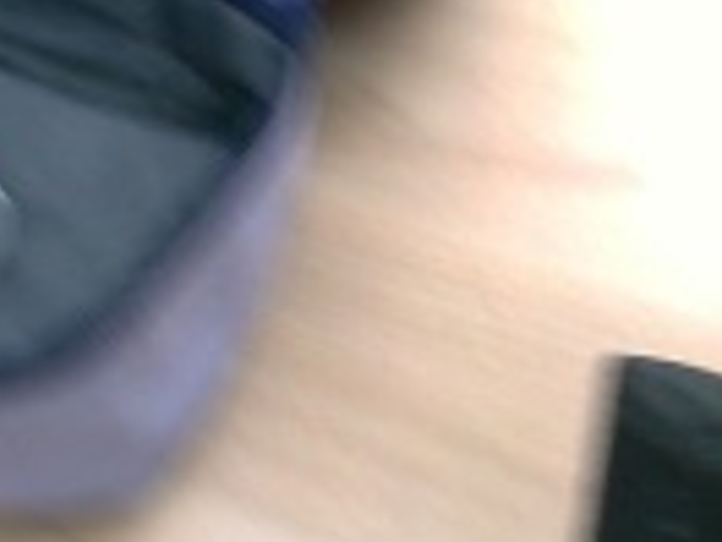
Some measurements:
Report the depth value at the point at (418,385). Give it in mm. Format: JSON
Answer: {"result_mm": 206}
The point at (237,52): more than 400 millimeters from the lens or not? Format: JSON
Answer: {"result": false}
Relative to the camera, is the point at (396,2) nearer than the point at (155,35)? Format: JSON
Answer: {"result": false}
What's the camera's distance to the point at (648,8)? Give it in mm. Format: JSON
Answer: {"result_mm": 271}
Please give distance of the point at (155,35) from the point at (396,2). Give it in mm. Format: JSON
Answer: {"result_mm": 61}
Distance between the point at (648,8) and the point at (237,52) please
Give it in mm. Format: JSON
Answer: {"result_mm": 98}
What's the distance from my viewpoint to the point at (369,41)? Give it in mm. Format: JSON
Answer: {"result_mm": 257}
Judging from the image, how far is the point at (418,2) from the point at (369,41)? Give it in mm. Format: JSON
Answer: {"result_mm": 16}
